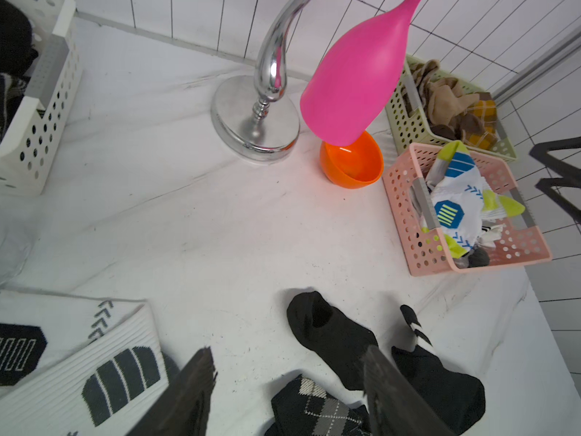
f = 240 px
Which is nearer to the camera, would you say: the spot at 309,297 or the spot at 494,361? spot at 309,297
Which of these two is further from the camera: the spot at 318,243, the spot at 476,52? spot at 476,52
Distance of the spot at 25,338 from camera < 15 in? Yes
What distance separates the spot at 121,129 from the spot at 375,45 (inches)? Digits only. 12.2
